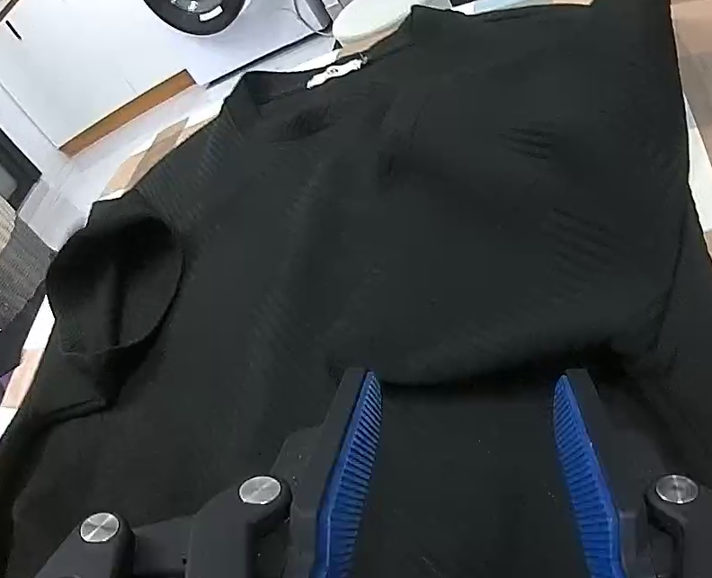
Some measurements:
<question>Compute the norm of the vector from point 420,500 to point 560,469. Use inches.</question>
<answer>approx. 2.2 inches</answer>
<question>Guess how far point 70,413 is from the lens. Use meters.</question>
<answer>approx. 0.356 meters</answer>
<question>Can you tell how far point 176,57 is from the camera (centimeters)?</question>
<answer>approx. 234.3 centimeters</answer>
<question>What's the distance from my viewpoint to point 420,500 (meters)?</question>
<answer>approx. 0.204 meters</answer>
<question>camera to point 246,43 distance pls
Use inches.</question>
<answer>approx. 83.6 inches</answer>
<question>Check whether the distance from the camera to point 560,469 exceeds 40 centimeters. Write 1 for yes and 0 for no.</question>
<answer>0</answer>
